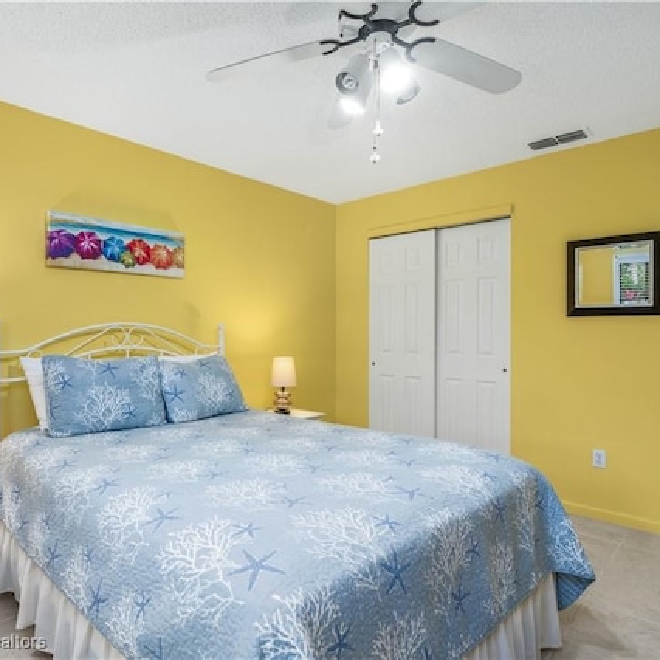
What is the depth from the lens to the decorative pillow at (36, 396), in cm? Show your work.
Edges: (30, 356), (42, 430)
Physical size across the view ≈ 37.9 cm
Size in the image = √((42 − 30)² + (430 − 356)²) = 75 px
Focal length ≈ 480 px
Depth = focal length × physical size ÷ size in the image = 480 × 37.9 ÷ 75 = 242.6 cm
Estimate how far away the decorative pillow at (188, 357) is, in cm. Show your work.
Edges: (158, 358), (218, 354)
Physical size across the view ≈ 36.5 cm
Size in the image = √((218 − 158)² + (358 − 354)²) = 60 px
Depth = focal length × physical size ÷ size in the image = 480 × 36.5 ÷ 60 = 292.0 cm
